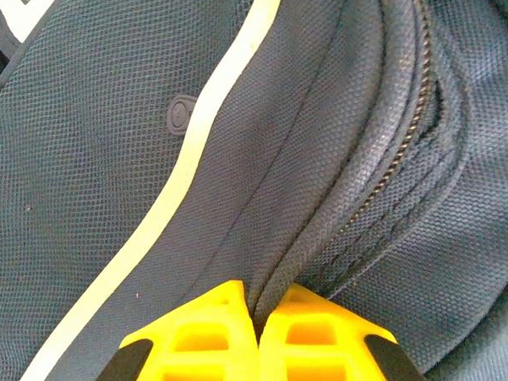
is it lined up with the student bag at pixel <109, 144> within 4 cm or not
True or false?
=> False.
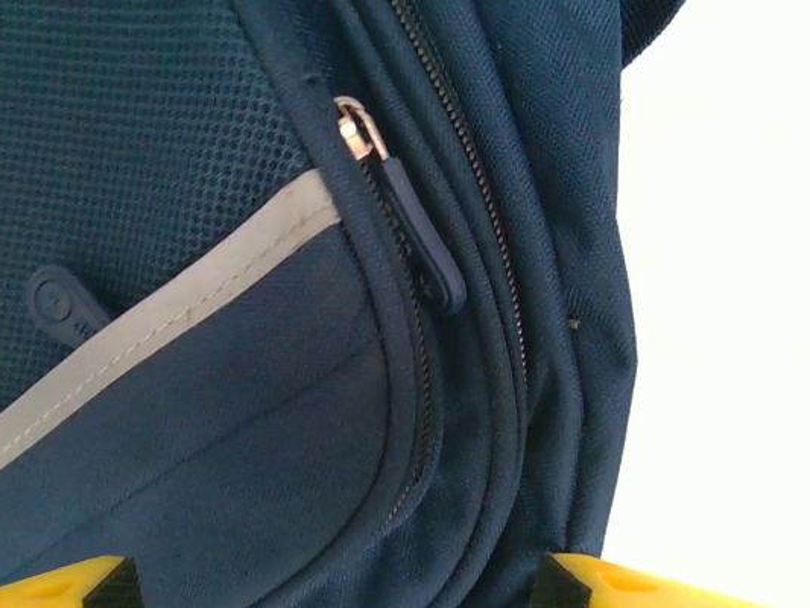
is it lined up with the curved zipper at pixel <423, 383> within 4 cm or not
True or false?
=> True.
